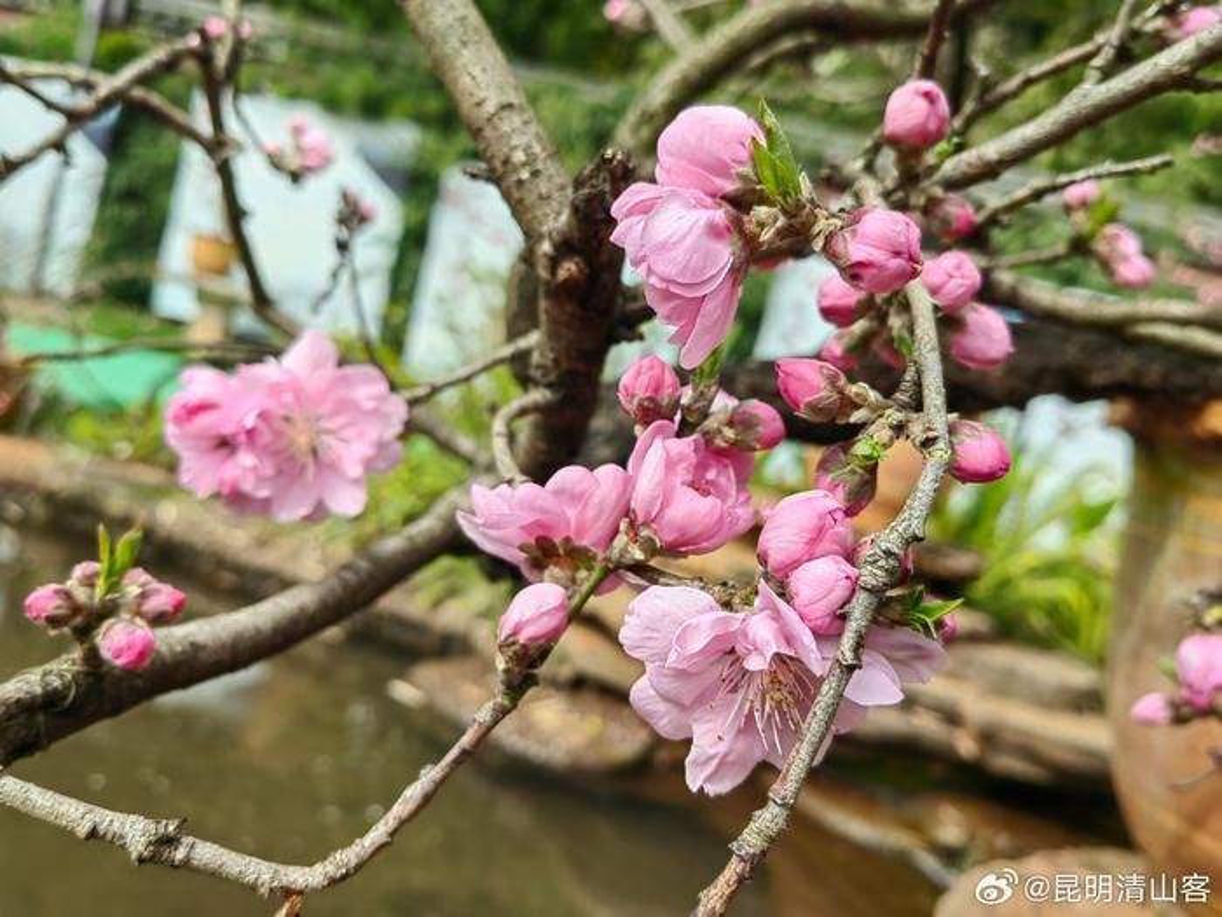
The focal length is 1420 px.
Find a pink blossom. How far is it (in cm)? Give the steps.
Location: (749, 678)
Endpoints: (641, 678), (927, 675)
Apparent span = sqrt((927 - 641)^2 + (678 - 675)^2) = 286 px
True span ≈ 3.9 cm
Depth = focal length * true span / apparent span = 1420 * 3.9 / 286 = 19.4 cm
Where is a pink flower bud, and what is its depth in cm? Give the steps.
Location: (706, 149)
Endpoints: (655, 173), (758, 124)
Apparent span = sqrt((758 - 655)^2 + (173 - 124)^2) = 114 px
True span ≈ 1.6 cm
Depth = focal length * true span / apparent span = 1420 * 1.6 / 114 = 19.9 cm
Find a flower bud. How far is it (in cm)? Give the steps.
Location: (803, 531)
Endpoints: (758, 554), (844, 510)
Apparent span = sqrt((844 - 758)^2 + (554 - 510)^2) = 97 px
True span ≈ 1.3 cm
Depth = focal length * true span / apparent span = 1420 * 1.3 / 97 = 19.0 cm
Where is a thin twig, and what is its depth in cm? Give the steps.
Location: (1067, 182)
Endpoints: (976, 215), (1170, 154)
Apparent span = sqrt((1170 - 976)^2 + (215 - 154)^2) = 203 px
True span ≈ 4.3 cm
Depth = focal length * true span / apparent span = 1420 * 4.3 / 203 = 30.1 cm
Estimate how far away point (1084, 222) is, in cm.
38.6
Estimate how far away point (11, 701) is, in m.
0.236
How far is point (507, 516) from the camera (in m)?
0.208
